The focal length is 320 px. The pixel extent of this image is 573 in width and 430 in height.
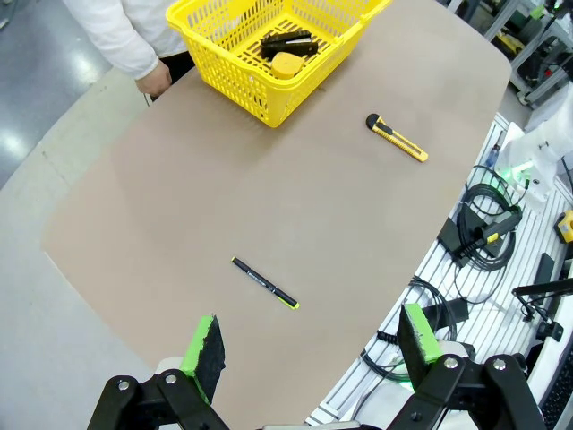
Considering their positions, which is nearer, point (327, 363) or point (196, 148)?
point (327, 363)

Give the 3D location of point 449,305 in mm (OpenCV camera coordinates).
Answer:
(391, 207, 688)

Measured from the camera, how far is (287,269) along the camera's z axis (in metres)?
0.54

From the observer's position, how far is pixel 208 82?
1.909 feet

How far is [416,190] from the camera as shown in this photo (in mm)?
595

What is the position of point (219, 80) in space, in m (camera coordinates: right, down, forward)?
(-0.116, -0.242, 0.524)

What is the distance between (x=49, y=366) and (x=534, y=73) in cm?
352.3

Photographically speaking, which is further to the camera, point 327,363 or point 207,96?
point 207,96

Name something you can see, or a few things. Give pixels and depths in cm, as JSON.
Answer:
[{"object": "basket", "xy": [235, 40], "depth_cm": 60.4}, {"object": "yellow tape measure", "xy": [288, 64], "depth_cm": 58.5}]

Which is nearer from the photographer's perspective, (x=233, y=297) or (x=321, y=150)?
(x=233, y=297)

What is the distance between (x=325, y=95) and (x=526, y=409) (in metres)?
0.64

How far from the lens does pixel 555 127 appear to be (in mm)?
594

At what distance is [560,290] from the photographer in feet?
1.63

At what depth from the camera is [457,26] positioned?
0.75 metres

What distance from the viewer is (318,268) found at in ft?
1.77

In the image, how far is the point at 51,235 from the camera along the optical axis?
0.50m

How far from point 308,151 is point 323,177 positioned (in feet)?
0.19

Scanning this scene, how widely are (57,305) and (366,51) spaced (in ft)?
5.40
